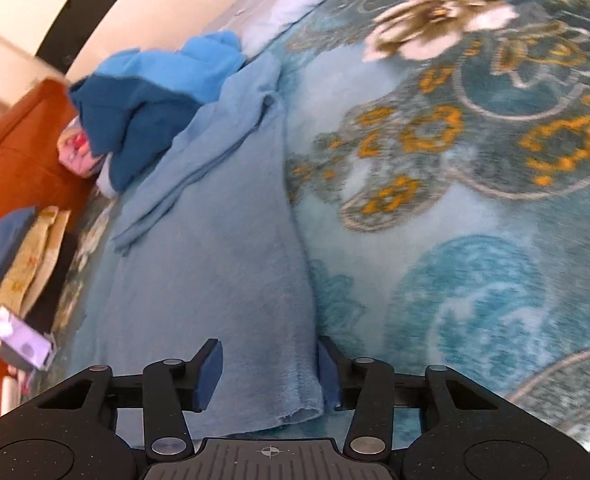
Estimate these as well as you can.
The picture puts the spot at pixel column 314, row 124 at a depth of 0.26 m.
The spot at pixel column 331, row 348 appears at a camera distance of 0.11 m.
The picture puts the spot at pixel column 482, row 50 at a depth of 0.17 m.
The nearer to the camera, of the spot at pixel column 147, row 213 and the spot at pixel column 51, row 272, is the spot at pixel column 147, row 213.
